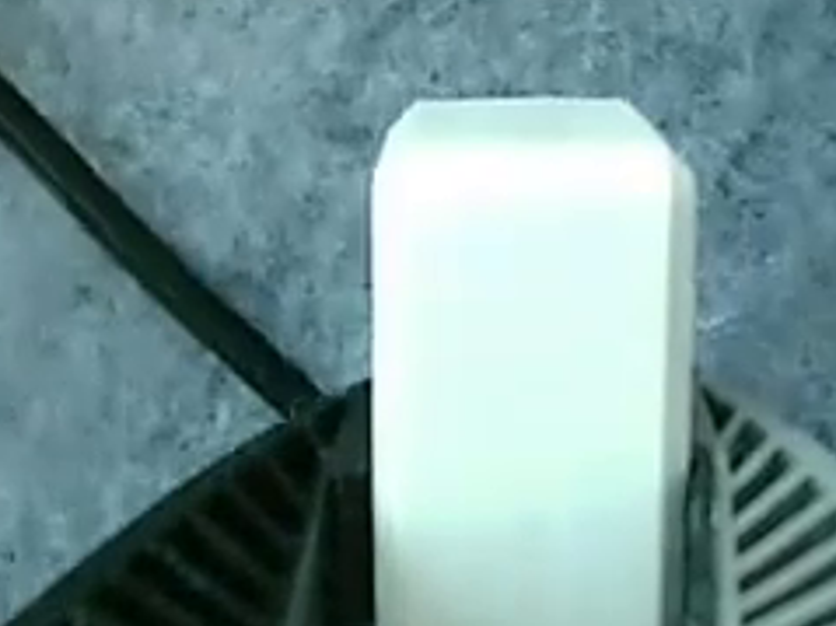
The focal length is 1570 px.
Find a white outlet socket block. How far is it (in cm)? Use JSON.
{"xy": [522, 271], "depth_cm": 9.9}
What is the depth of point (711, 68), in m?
0.149
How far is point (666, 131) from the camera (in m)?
0.151
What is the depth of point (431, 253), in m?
0.099
